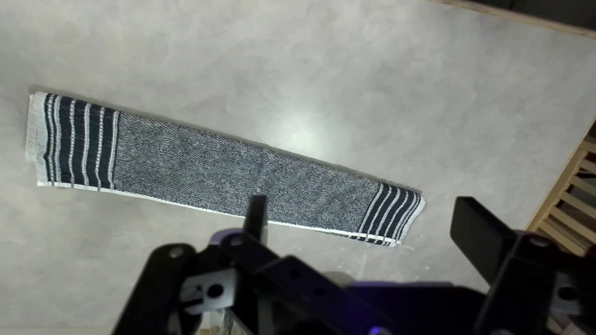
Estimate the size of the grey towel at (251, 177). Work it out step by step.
Physical span ≈ 70.1 cm
Edge pixels: (27, 136), (421, 209)
Apparent span = √((421 − 27)² + (209 − 136)²) = 401 px
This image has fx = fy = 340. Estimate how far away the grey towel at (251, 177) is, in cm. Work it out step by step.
Distance from the camera = focal length × physical span / apparent span = 340 × 70.1 / 401 = 59.4 cm
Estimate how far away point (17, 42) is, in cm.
46.8
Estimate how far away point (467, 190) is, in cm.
71.5
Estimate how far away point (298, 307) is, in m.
0.082
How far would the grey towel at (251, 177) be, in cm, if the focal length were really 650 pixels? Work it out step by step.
Distance from the camera = focal length × physical span / apparent span = 650 × 70.1 / 401 = 113.6 cm
